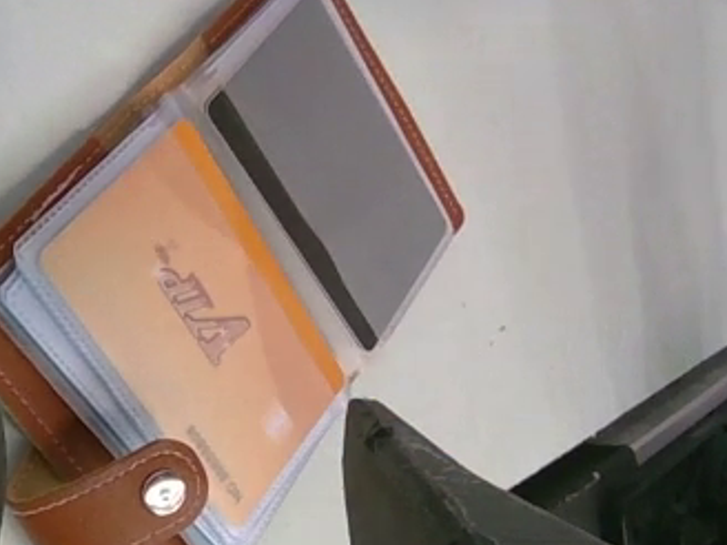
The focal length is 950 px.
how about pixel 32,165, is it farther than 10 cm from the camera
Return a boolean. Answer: True
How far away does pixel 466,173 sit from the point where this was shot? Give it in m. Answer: 0.333 m
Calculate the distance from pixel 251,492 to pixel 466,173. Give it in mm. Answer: 147 mm
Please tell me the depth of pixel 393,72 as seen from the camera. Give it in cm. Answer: 30.5 cm
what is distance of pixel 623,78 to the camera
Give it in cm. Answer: 42.8 cm
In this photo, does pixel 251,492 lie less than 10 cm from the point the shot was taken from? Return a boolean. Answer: False
